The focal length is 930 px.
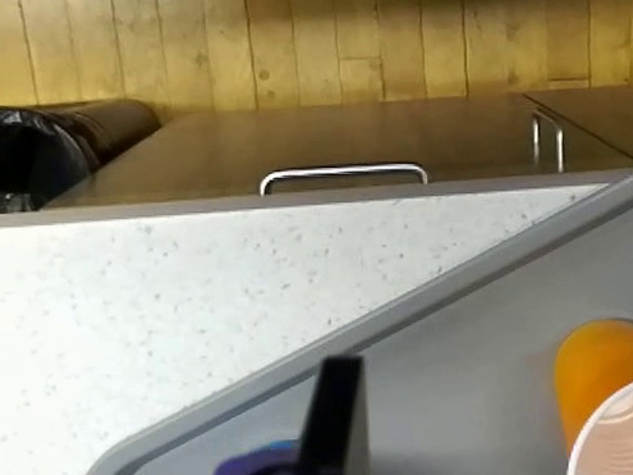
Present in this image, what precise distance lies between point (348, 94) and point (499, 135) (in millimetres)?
462

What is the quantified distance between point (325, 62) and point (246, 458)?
0.91 metres

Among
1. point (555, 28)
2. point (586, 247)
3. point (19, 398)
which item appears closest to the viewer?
point (586, 247)

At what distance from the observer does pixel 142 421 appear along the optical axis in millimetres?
501

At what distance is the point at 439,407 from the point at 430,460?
0.03m

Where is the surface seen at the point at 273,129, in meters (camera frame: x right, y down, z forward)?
(-0.047, -0.122, 1.088)

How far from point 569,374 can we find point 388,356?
0.314ft

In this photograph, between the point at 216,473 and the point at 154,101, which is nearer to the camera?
the point at 216,473

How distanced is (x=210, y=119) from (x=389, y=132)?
0.31 m

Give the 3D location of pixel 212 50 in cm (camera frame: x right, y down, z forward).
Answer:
(-13.8, -25.5, 132.6)

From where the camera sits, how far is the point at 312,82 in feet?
4.36

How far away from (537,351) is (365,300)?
0.312ft

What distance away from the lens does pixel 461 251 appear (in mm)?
472

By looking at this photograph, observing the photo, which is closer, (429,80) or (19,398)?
(19,398)

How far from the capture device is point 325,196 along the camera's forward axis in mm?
481

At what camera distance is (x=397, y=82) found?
4.338ft

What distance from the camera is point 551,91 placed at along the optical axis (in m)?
1.29

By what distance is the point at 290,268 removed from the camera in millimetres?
478

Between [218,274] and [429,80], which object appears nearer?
[218,274]

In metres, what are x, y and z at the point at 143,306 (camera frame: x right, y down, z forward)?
(-0.086, 0.035, 0.486)

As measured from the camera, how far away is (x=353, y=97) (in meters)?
1.33

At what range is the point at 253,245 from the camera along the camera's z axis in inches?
18.73

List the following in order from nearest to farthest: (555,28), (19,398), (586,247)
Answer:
1. (586,247)
2. (19,398)
3. (555,28)
